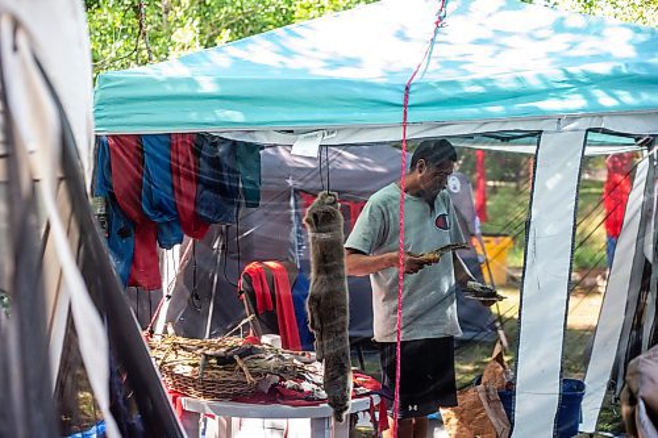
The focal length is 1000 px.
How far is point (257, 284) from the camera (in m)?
5.609
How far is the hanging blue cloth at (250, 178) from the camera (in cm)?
520.3
